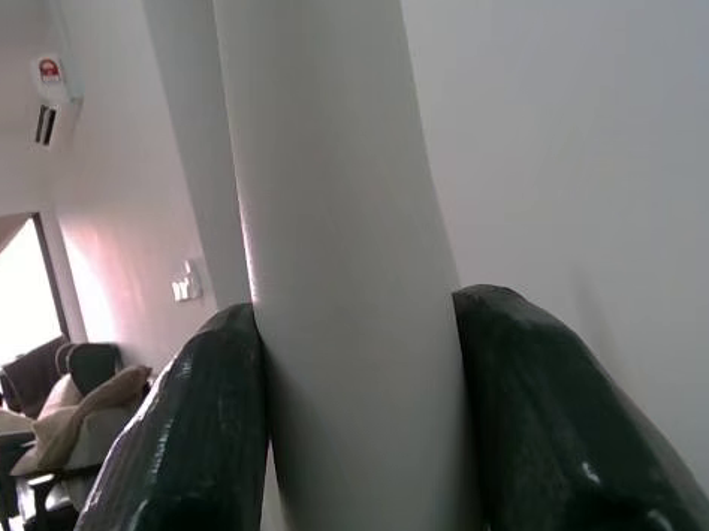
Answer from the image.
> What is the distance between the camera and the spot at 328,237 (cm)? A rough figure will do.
Maybe 8cm.
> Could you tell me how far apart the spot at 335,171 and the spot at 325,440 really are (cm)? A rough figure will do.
Estimated: 4cm.
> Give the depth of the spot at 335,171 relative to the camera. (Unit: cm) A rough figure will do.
Depth: 8cm.
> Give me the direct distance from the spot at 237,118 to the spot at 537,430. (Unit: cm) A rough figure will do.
Just about 6cm.
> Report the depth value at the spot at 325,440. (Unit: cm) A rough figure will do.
8cm.
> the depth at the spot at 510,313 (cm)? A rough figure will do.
Depth: 8cm.
